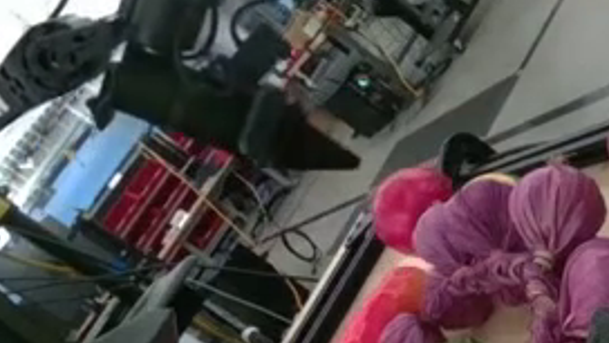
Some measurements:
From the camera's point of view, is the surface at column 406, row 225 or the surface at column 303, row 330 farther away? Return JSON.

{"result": "surface at column 303, row 330"}

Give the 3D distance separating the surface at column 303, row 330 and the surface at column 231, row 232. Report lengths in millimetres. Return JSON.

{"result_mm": 3023}

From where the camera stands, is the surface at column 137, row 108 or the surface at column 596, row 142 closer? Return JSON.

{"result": "surface at column 596, row 142"}

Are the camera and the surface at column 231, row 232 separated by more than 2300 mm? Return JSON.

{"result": true}

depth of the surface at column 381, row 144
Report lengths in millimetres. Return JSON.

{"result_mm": 3747}

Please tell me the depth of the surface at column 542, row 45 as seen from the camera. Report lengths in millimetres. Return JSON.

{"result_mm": 2988}

